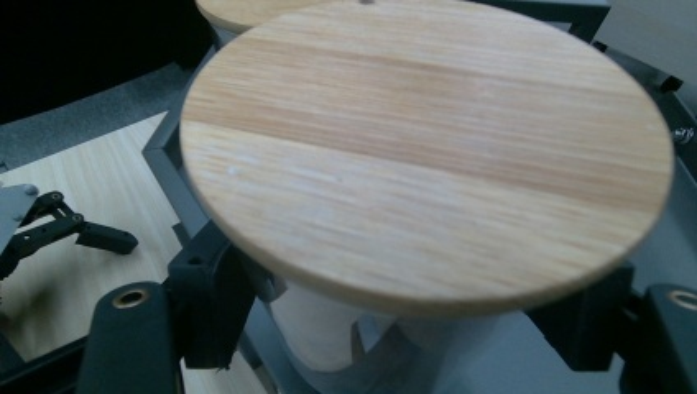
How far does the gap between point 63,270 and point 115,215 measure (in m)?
0.062

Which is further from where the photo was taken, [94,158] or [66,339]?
[94,158]

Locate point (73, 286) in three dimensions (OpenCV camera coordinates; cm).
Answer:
(-23.1, 7.6, 29.8)

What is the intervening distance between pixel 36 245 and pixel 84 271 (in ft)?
0.177

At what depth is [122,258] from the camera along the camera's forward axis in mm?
316

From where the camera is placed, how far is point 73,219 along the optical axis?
28.3 centimetres

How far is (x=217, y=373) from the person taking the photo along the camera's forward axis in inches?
10.17

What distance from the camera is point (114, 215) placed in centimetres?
34.4

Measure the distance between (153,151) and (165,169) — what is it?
0.016 m

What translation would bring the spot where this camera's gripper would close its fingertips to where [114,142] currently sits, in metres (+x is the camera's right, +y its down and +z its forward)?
(-0.277, -0.070, 0.295)

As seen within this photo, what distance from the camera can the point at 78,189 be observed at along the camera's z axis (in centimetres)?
36.3

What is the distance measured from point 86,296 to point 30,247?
0.060 meters

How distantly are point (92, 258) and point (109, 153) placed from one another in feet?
0.447

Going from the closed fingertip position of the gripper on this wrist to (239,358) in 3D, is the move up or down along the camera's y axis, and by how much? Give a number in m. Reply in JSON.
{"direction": "down", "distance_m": 0.114}

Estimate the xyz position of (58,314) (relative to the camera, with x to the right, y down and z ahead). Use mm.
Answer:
(-232, 94, 284)

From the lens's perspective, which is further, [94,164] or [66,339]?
[94,164]

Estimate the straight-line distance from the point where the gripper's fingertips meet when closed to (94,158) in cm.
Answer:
40.4

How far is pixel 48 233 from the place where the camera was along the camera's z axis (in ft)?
0.871

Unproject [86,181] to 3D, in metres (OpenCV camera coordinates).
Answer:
(-0.273, -0.016, 0.371)

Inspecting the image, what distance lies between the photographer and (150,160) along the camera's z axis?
0.608 ft

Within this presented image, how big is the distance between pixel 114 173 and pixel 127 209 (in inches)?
2.28

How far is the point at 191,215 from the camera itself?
0.539 ft

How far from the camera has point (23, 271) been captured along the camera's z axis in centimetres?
30.6
